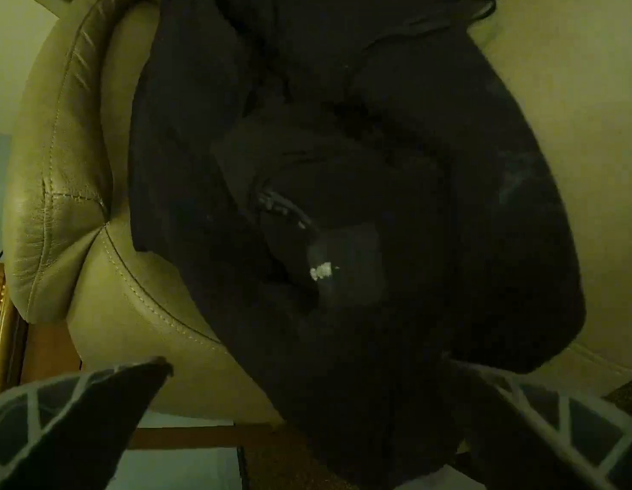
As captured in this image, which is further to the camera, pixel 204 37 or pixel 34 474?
pixel 204 37

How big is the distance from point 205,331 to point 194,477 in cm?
94.8

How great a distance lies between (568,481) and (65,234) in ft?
1.027

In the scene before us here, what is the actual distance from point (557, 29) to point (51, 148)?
307 mm

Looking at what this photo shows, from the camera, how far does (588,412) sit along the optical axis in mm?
72

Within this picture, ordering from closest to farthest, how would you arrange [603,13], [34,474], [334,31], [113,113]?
[34,474], [603,13], [334,31], [113,113]

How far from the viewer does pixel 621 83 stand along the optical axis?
12.4 cm

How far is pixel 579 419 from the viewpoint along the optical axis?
7.3 centimetres

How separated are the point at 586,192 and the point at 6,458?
0.174 meters

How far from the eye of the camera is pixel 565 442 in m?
0.068

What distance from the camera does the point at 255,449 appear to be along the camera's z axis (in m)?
1.079

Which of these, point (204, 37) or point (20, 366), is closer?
point (204, 37)

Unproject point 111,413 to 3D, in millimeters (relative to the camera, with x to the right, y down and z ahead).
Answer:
(-46, 38, 88)

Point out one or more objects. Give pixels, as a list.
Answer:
- tiny pale logo (321,271)

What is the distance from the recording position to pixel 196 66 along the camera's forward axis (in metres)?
0.240

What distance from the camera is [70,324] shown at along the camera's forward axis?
1.106 feet

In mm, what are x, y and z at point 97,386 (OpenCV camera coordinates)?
(-47, 31, 84)

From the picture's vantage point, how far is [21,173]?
0.910 feet
